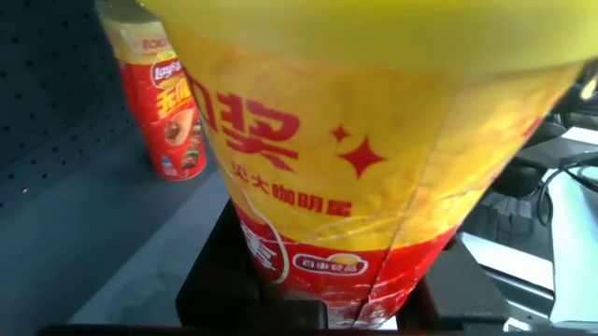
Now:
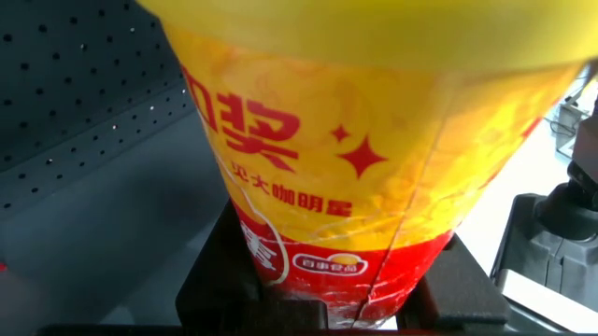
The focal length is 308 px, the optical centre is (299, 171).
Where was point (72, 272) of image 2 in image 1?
[20, 295]
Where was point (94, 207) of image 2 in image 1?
[41, 230]
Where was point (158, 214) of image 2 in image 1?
[108, 227]
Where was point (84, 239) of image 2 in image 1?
[32, 262]
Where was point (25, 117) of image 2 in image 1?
out of view
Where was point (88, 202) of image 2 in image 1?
[34, 226]
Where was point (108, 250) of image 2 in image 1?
[58, 269]
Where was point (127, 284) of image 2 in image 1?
[79, 298]
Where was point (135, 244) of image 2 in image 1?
[86, 259]
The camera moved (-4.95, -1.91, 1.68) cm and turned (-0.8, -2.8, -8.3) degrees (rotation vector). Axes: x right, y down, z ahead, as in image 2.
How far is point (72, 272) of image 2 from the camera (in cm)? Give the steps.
Same point in image 1: (20, 295)
Lens distortion: small
Corrected for the turn = (20, 295) rotated by (0.8, 2.8, 8.3) degrees = (34, 246)
Shift in x = 34 − 72 = -38 px
Pixels from centre = 34 − 299 = -265 px
Depth = (focal length × move right − pixels from centre × move ahead) ÷ shift = (308 × (-4.95) − (-265) × 1.68) ÷ (-38) = (-1524.6 − (-445.2)) ÷ (-38) = -1079.4 ÷ (-38) = 28.4 cm
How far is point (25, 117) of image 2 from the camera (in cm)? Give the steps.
Same point in image 1: out of view, so can't triangulate
Estimated depth ≈ 26.2 cm
